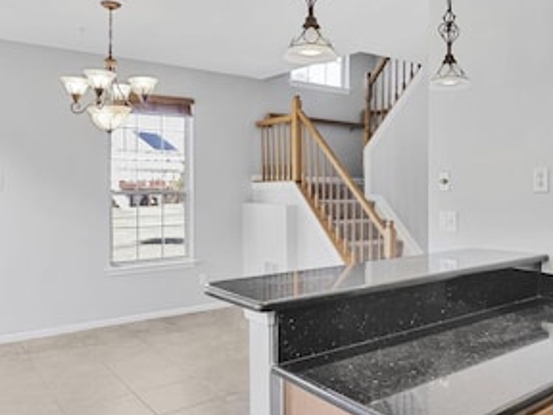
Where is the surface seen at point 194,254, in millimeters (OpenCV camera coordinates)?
(-880, 518, 6298)

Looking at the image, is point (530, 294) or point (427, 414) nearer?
point (427, 414)

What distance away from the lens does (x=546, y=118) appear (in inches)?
101

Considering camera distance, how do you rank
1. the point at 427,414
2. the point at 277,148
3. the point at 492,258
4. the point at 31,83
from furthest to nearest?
the point at 277,148, the point at 31,83, the point at 492,258, the point at 427,414

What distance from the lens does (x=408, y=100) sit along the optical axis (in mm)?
6036

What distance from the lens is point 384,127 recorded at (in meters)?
6.25

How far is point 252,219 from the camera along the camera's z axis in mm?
6408

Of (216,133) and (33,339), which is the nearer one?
(33,339)

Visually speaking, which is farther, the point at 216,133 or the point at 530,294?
the point at 216,133

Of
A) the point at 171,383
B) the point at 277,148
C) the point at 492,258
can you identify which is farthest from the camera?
the point at 277,148

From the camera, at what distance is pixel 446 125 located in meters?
3.06

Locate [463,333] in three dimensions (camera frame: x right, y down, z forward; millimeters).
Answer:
(737, 487, 2067)

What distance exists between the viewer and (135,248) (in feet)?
19.8

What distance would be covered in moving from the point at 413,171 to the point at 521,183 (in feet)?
11.2

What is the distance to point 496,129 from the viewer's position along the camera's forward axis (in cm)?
279

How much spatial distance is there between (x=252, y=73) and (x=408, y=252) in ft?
8.93

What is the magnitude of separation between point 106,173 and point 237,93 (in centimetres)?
177

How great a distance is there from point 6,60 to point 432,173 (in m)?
4.07

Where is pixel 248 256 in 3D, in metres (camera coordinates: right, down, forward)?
(-0.29, 0.57, 6.51)

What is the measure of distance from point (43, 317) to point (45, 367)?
1003mm

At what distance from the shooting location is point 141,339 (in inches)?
209

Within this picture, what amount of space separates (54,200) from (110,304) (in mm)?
1188

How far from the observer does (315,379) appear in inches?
64.3
